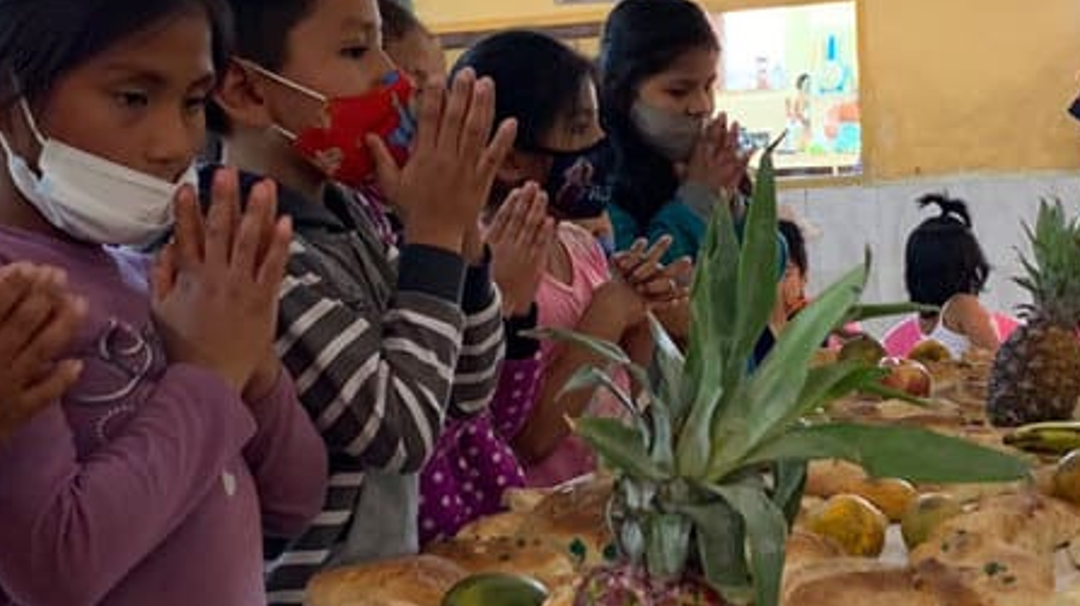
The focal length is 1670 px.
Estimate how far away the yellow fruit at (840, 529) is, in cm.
208.6
